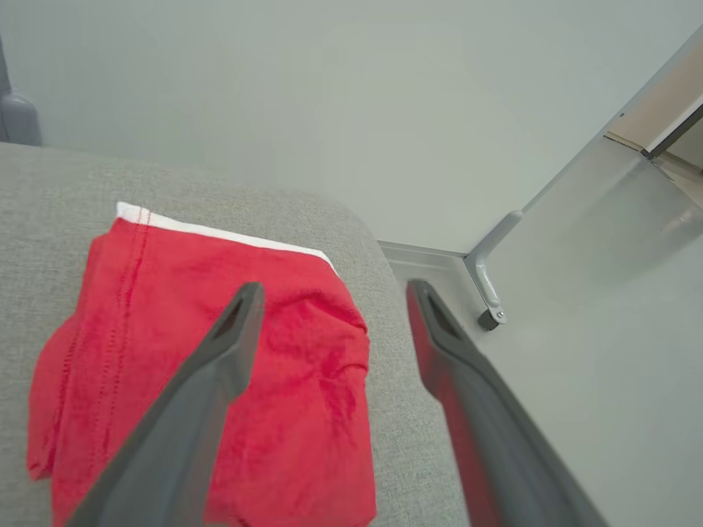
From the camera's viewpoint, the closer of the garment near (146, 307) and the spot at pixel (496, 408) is the spot at pixel (496, 408).
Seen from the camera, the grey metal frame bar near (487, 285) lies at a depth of 38.5 inches.
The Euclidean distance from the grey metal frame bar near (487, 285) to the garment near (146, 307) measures 36.7 inches.
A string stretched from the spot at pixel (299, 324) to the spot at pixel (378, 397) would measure 3.4 inches.
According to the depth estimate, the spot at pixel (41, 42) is 16.0 inches from the camera.
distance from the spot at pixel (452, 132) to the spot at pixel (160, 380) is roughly 27.3 inches
